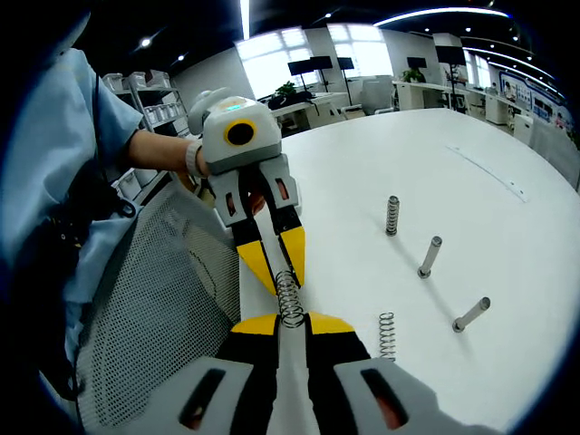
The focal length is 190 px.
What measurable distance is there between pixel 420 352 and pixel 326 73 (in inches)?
195.77

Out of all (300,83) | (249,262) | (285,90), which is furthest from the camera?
(300,83)

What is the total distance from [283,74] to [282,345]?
4.840 meters

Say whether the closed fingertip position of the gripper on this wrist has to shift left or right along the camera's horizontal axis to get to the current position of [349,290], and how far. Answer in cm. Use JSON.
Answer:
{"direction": "right", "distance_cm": 6.1}

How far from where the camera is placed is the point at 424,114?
25.41 inches

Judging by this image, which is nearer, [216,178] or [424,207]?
[216,178]

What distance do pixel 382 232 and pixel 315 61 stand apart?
15.261 feet

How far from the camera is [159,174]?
5.215ft

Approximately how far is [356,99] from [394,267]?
16.247 ft

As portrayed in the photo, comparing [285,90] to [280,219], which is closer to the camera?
[280,219]

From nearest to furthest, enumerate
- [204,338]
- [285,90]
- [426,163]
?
[204,338]
[426,163]
[285,90]

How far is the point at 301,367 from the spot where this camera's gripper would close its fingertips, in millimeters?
89

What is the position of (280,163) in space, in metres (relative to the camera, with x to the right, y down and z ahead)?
(-0.014, -0.063, 0.190)

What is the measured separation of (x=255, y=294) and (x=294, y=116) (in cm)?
361.9

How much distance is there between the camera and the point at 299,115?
2.866 m

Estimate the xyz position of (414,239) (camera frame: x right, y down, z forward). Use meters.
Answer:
(0.168, 0.021, 0.227)

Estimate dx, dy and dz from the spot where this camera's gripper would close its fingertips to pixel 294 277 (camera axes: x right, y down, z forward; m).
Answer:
(-0.004, -0.018, 0.028)

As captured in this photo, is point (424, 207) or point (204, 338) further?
point (424, 207)

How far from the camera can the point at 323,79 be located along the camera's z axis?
3.435m

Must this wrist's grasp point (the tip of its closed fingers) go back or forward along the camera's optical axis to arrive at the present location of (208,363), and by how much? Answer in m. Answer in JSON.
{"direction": "back", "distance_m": 0.075}

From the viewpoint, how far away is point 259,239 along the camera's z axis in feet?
0.523

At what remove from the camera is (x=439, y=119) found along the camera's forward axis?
1.884 ft

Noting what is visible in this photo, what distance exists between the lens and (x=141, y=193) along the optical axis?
1286 millimetres

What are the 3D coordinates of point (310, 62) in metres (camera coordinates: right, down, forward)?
(0.368, -3.584, 3.106)

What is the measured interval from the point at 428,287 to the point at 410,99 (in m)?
3.885

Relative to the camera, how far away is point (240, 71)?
3.212 meters

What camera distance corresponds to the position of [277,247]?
0.961 ft
